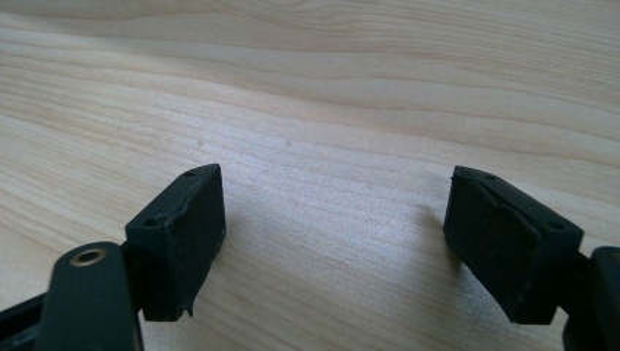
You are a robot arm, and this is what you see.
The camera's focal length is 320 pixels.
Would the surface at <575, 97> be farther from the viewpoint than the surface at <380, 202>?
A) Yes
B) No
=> A) Yes
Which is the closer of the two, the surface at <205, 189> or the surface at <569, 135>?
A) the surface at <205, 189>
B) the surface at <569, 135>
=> A) the surface at <205, 189>
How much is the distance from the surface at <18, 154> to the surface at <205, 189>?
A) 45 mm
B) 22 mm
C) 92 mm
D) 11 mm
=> C) 92 mm
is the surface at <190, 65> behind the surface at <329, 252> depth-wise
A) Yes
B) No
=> A) Yes
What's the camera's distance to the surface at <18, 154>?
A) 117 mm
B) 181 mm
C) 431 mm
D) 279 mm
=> A) 117 mm
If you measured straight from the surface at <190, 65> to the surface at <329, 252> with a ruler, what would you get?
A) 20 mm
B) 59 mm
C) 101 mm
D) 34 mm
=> C) 101 mm
